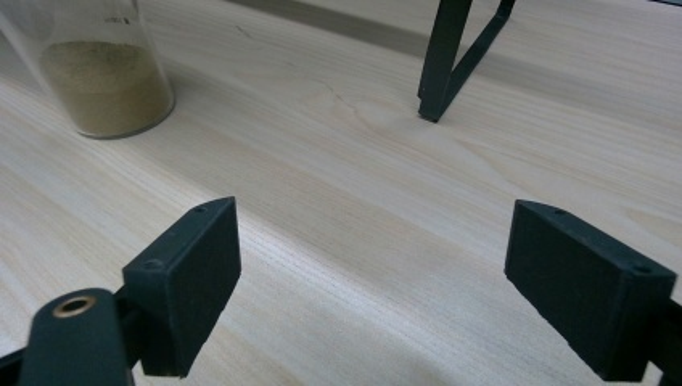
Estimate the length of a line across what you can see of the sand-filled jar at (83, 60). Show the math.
Actual size ~ 3.3 cm
Edge pixels: (37, 79), (146, 35)
Size in the image = sqrt((146 - 37)**2 + (79 - 35)**2) = 118 px
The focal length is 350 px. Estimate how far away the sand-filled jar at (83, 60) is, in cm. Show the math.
Depth = focal length * actual size / size in the image = 350 * 3.3 / 118 = 9.8 cm
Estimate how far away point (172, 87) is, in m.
0.138
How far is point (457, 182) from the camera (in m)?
0.107
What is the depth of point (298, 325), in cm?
7.6
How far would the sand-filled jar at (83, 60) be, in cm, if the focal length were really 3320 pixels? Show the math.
Depth = focal length * actual size / size in the image = 3320 * 3.3 / 118 = 92.8 cm
